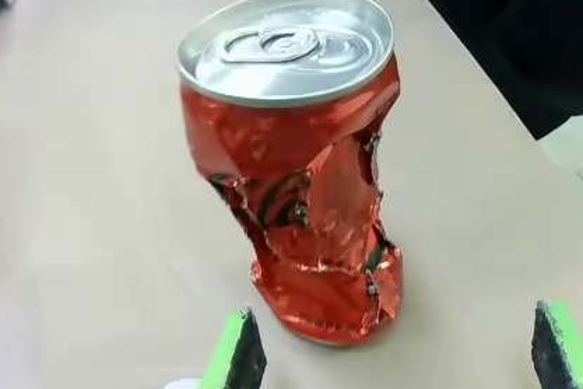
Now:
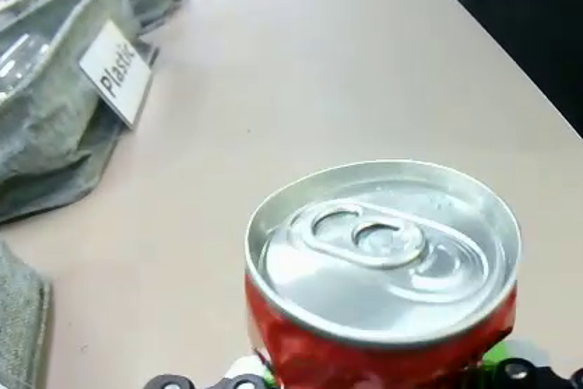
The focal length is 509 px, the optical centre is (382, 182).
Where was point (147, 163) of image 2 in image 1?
[27, 36]
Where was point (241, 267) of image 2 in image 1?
[123, 123]
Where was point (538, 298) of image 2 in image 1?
[404, 142]
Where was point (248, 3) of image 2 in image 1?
out of view
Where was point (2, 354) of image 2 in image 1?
out of view
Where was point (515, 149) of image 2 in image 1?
hidden
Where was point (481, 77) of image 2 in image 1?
out of view
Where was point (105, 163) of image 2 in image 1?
out of view
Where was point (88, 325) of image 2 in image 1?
out of view
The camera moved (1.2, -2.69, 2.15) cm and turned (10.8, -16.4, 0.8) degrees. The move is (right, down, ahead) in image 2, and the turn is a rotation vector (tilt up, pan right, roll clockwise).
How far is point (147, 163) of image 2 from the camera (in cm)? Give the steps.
Match in image 1: (27, 36)
Lens distortion: too large to triangulate
Estimated depth ≈ 37.0 cm
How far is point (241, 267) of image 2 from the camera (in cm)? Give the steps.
Match in image 1: (123, 123)
Lens distortion: too large to triangulate
Estimated depth ≈ 27.5 cm
